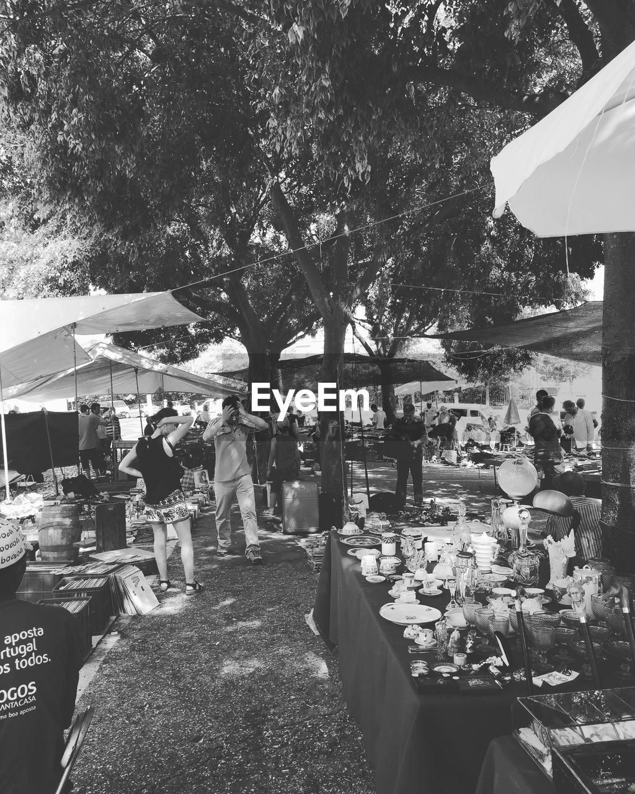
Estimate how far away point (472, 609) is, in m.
2.79
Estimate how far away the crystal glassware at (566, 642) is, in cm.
247.3
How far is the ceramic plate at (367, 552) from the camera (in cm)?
413.7
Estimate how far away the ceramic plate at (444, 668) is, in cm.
228.7
